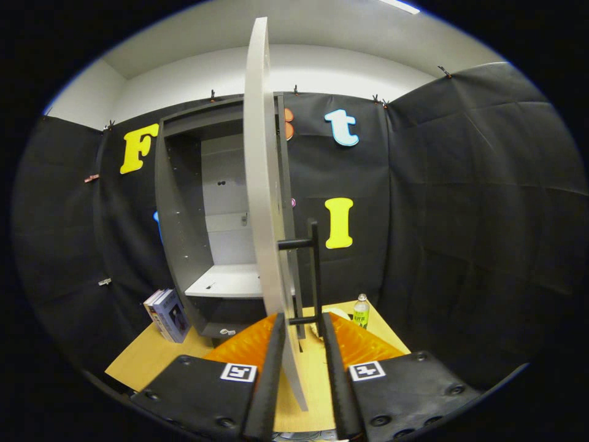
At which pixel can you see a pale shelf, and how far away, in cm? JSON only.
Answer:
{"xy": [225, 282], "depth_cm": 60.2}

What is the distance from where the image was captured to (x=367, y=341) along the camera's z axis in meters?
0.09

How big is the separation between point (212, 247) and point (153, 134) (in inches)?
34.53

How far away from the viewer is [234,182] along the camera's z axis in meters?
0.74

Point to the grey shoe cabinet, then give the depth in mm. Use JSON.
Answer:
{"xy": [183, 202], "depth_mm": 589}

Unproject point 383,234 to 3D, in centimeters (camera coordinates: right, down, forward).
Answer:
(50.8, 8.8, 107.3)

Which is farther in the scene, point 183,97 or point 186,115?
point 183,97

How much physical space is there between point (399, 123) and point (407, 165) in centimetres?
30.2

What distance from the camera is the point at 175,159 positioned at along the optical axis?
1.745 feet

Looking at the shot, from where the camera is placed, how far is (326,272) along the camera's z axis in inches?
42.88

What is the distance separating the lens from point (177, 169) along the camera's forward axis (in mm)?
553

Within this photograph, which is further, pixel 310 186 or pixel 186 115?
pixel 310 186

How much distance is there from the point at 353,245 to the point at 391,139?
0.77m

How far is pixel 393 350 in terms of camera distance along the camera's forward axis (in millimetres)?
76

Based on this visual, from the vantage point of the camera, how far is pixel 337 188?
103.2 cm

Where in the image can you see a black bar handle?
(314, 269)

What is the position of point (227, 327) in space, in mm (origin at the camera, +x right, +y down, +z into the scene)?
(-247, 438, 605)

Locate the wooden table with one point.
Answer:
(150, 362)

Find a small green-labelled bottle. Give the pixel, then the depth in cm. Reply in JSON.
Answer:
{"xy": [360, 310], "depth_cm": 66.6}

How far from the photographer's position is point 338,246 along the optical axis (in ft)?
3.51

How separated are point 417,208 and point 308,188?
22.93 inches

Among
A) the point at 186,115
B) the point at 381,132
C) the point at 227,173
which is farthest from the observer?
the point at 381,132
